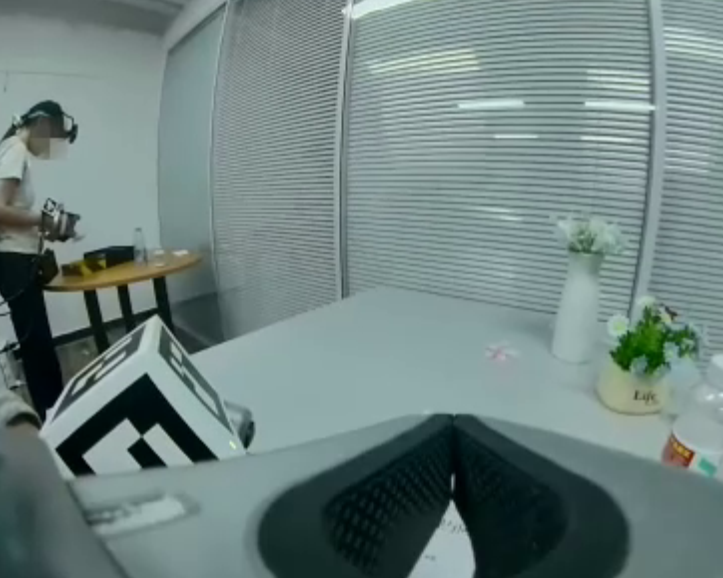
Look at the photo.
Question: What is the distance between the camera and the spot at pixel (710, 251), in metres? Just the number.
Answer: 0.470

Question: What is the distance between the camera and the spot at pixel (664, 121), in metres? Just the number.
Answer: 0.464

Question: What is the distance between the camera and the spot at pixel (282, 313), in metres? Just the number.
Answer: 1.679

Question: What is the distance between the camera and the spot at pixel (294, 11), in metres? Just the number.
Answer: 1.223

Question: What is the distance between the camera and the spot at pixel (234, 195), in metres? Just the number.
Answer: 1.745

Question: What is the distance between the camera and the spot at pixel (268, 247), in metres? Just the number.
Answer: 1.625

